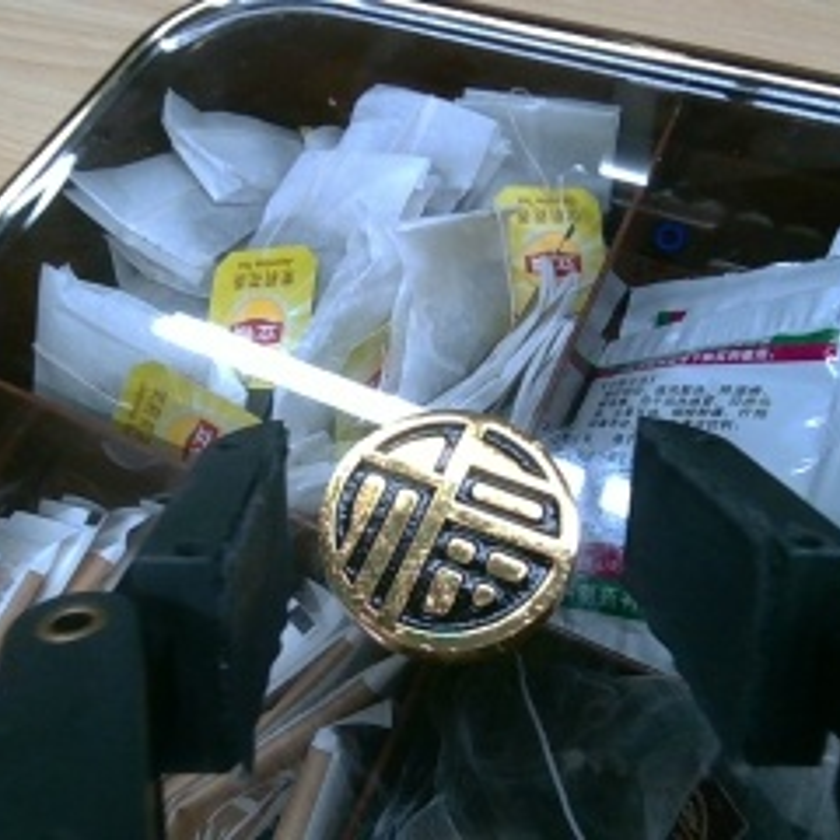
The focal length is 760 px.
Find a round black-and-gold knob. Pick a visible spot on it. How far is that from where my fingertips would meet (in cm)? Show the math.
Where the fingertips would meet: pixel (454, 464), depth ~ 11.2 cm
Round black-and-gold knob: pixel (449, 530), depth ~ 8.5 cm
Forward = object depth - fingertip depth = 8.5 - 11.2 = -2.7 cm
Right of the fingertips ~ -0.3 cm
Down from the fingertips ~ 0.6 cm
Straight-line distance = sqrt(forward**2 + right**2 + down**2) = sqrt((-2.7)**2 + (-0.3)**2 + 0.6**2) = 2.8 cm
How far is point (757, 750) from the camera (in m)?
0.072
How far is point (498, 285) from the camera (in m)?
0.165
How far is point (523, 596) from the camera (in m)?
0.082
